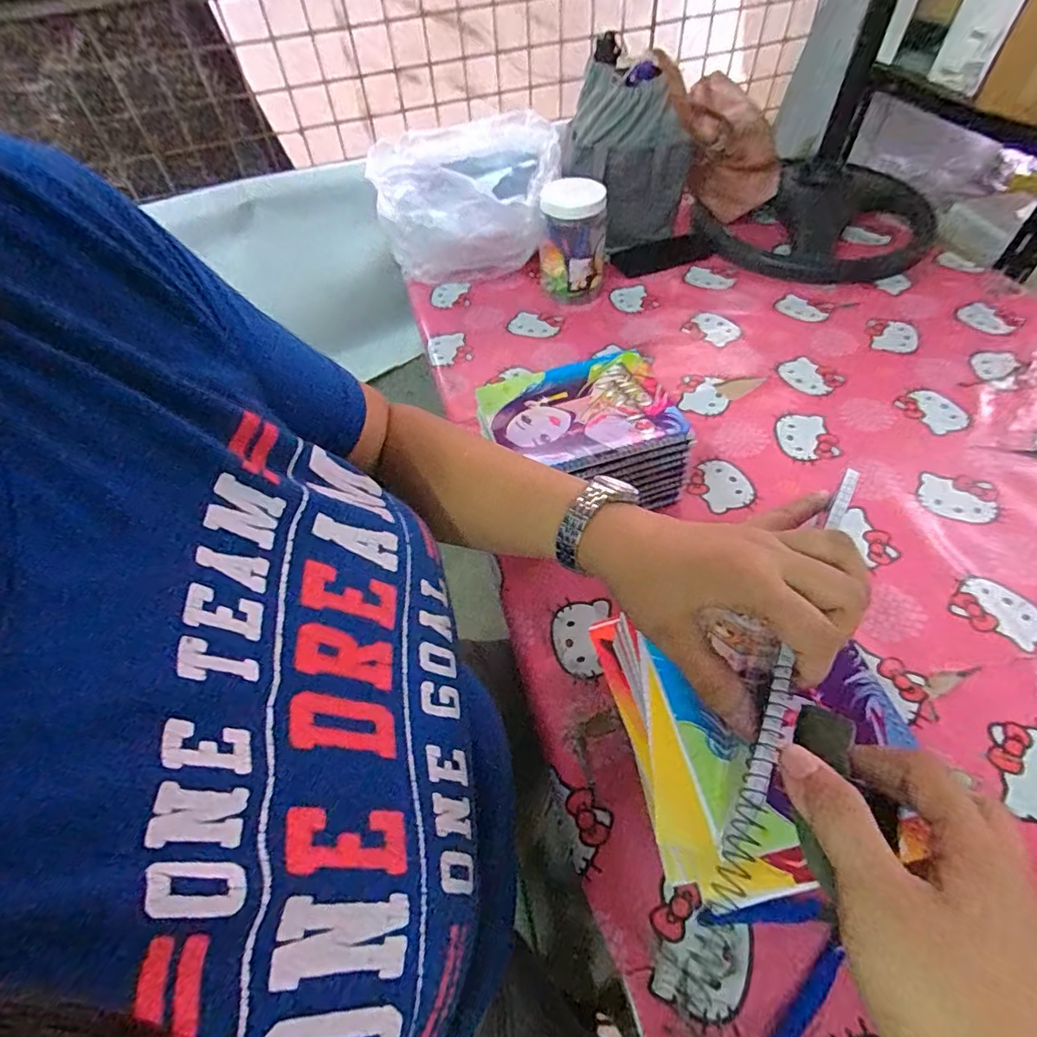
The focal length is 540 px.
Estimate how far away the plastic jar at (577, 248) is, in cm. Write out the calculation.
Endpoints: (573, 177), (571, 303)
True size ≈ 20.2 cm
Apparent size = sqrt((573 - 571)^2 + (303 - 177)^2) = 126 px
Distance from the camera = focal length * true size / apparent size = 540 * 20.2 / 126 = 86.6 cm
